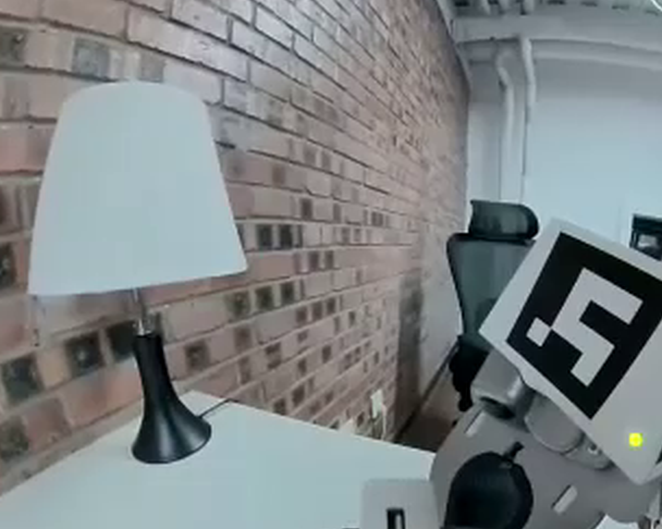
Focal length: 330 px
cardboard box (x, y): not found
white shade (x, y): [133, 218]
